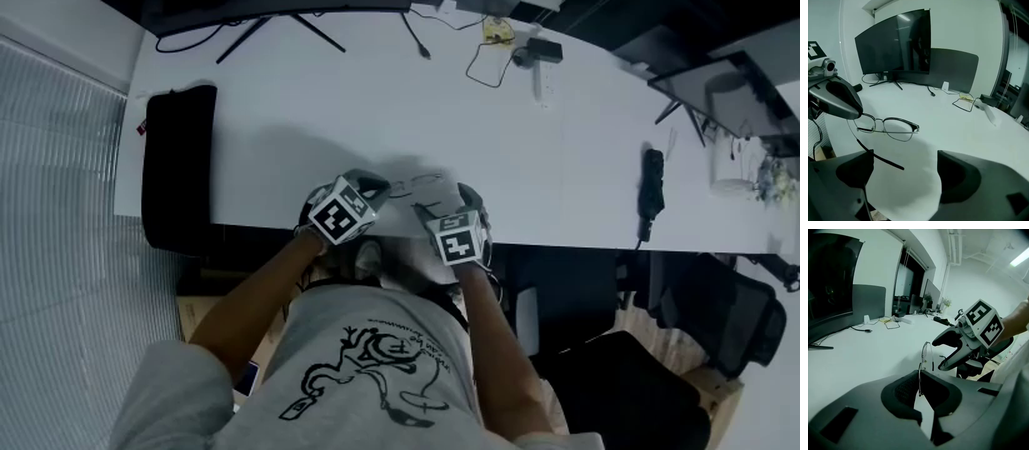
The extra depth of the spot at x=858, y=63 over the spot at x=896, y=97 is 24.1 cm.
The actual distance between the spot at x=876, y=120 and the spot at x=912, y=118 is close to 12.5 cm.
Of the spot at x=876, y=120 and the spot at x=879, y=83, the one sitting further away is the spot at x=879, y=83.
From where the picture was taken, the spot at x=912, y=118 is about 23.9 cm away.
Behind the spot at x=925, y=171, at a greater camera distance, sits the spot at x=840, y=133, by 3.2 cm.
